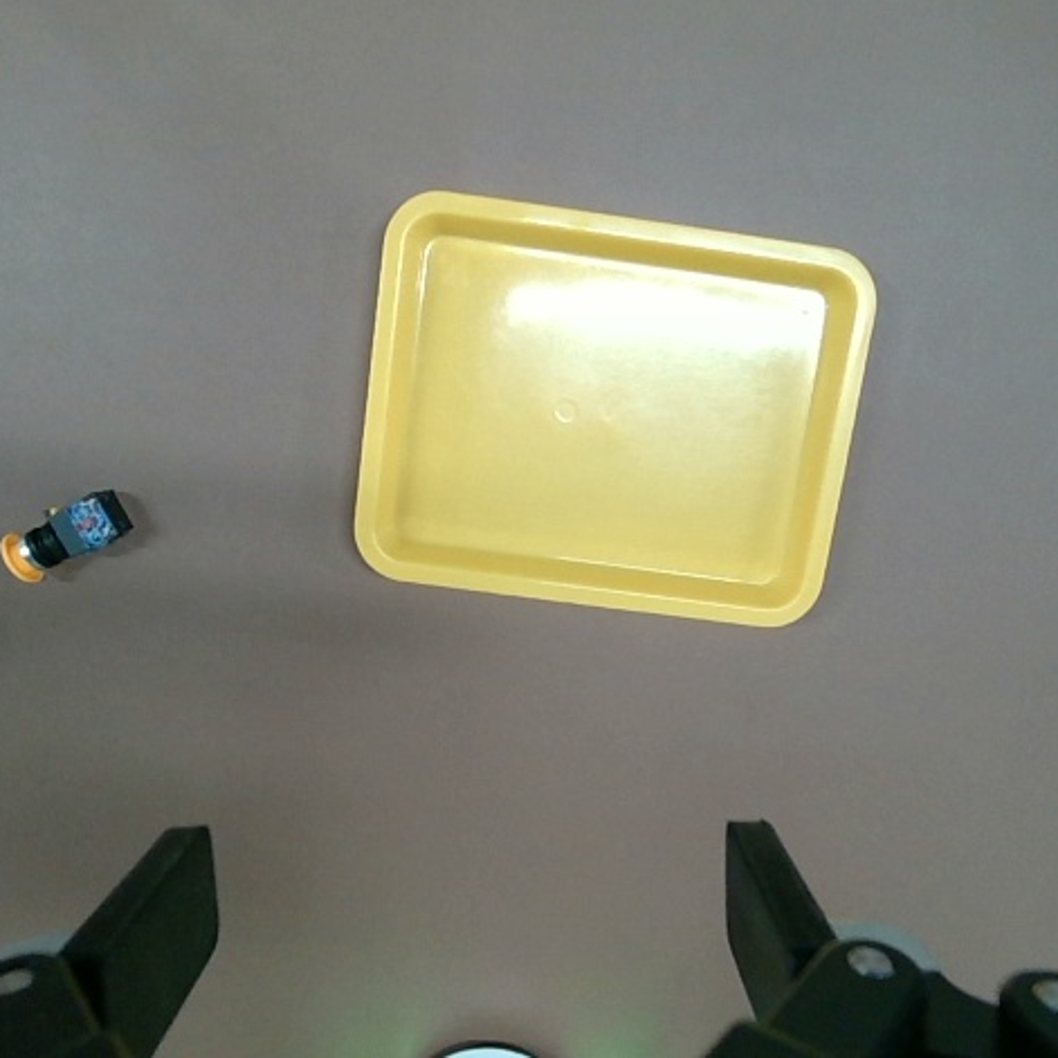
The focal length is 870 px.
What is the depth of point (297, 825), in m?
0.672
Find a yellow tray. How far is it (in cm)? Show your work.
Pixel: (616, 400)
Edges: (372, 378), (847, 446)
Size in the image = √((847 - 372)² + (446 - 378)²) = 480 px
Physical size ≈ 33.0 cm
Depth = focal length × physical size / size in the image = 870 × 33.0 / 480 = 59.8 cm
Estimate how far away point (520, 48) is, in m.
0.578
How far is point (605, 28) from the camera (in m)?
0.576
